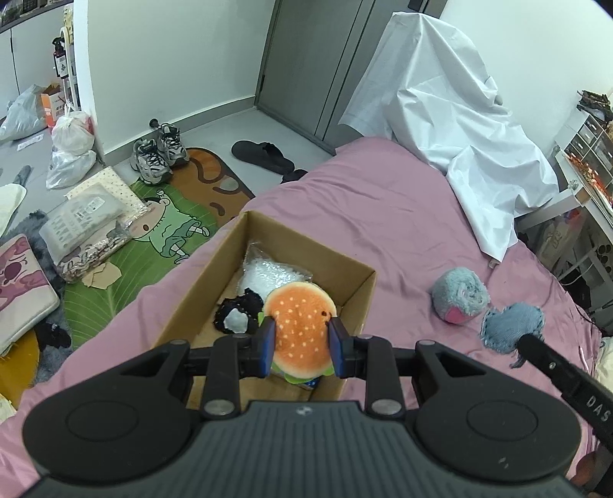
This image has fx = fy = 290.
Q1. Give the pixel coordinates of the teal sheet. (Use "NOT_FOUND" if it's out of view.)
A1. NOT_FOUND

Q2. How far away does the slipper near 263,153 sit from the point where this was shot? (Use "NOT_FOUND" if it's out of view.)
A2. approx. 110.6 centimeters

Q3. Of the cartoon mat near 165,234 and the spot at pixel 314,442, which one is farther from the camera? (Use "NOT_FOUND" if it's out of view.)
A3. the cartoon mat near 165,234

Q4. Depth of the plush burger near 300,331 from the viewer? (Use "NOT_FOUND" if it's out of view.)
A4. approx. 14.2 centimeters

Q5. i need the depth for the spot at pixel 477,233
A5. approx. 49.3 centimeters

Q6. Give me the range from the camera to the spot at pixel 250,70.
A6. approx. 124.8 centimeters

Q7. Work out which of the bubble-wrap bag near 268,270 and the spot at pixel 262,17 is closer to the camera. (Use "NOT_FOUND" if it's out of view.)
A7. the bubble-wrap bag near 268,270

